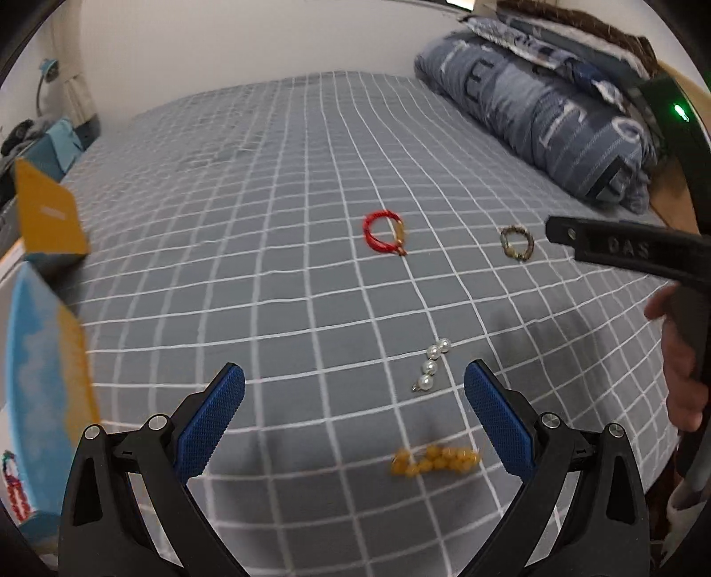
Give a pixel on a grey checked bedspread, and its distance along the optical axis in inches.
(276,248), 11 in
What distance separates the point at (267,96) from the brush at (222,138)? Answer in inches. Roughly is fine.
not visible
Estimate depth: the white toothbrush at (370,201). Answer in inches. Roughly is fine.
white toothbrush not found
